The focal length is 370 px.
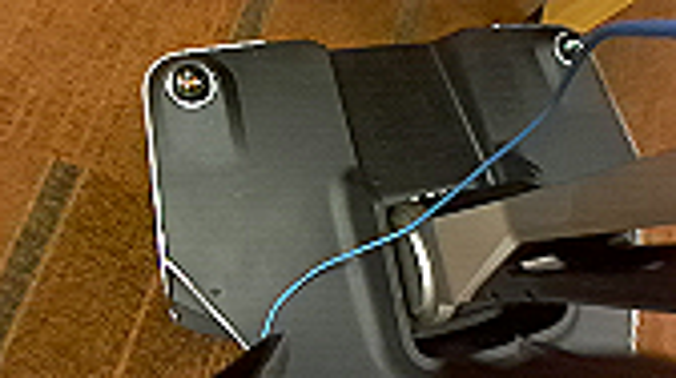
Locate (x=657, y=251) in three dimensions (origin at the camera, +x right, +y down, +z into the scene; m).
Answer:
(0.192, 0.037, 0.219)

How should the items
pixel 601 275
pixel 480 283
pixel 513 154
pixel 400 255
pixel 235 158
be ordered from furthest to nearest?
pixel 513 154
pixel 235 158
pixel 400 255
pixel 480 283
pixel 601 275

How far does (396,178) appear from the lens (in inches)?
18.41

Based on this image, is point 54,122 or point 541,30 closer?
point 541,30

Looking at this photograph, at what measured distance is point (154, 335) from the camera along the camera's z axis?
0.619 m

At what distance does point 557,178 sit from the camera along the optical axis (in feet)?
1.597

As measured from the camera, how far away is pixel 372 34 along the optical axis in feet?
2.701

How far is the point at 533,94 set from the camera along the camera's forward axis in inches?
20.33

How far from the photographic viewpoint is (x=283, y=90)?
0.442 m

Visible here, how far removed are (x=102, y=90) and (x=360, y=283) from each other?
1.961 ft

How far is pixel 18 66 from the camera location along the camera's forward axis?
64.7 cm

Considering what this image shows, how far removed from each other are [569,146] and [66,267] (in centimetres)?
81.3

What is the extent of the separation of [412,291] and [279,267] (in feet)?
0.452

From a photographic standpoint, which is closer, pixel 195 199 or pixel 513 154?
pixel 195 199

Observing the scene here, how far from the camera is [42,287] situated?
608 millimetres

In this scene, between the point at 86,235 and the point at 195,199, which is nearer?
the point at 195,199

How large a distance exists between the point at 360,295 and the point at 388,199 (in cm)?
13.4

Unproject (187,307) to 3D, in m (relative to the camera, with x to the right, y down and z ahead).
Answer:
(-0.155, 0.122, 0.374)

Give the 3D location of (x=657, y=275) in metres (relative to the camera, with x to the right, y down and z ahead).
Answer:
(0.183, 0.049, 0.208)

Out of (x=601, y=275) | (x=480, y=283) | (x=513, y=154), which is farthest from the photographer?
(x=513, y=154)

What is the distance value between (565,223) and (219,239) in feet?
1.024

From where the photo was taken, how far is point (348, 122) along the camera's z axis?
1.572 ft

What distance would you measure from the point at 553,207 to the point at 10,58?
2.842ft
